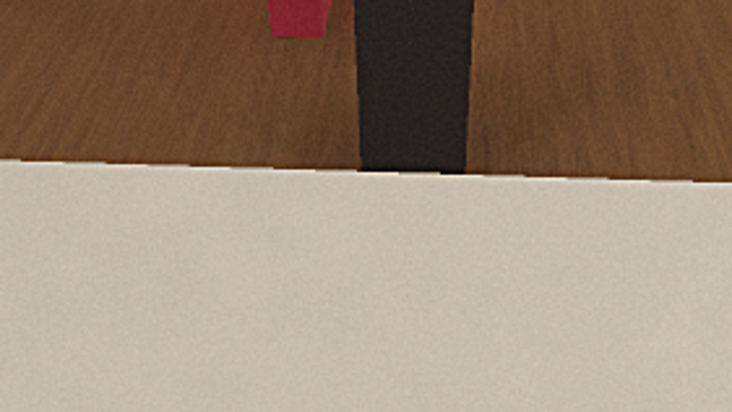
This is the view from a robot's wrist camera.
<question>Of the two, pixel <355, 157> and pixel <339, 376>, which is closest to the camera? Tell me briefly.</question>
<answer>Pixel <339, 376> is closer.</answer>
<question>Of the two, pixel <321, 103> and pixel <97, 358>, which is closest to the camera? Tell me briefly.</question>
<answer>Pixel <97, 358> is closer.</answer>
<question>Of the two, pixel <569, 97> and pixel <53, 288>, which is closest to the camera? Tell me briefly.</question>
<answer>Pixel <53, 288> is closer.</answer>
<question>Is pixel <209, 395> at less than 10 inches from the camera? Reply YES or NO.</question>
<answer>NO</answer>
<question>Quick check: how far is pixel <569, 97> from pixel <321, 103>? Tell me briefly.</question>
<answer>That's roughly 23.8 inches.</answer>
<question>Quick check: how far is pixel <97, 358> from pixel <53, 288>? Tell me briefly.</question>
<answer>It's about 2.4 inches.</answer>
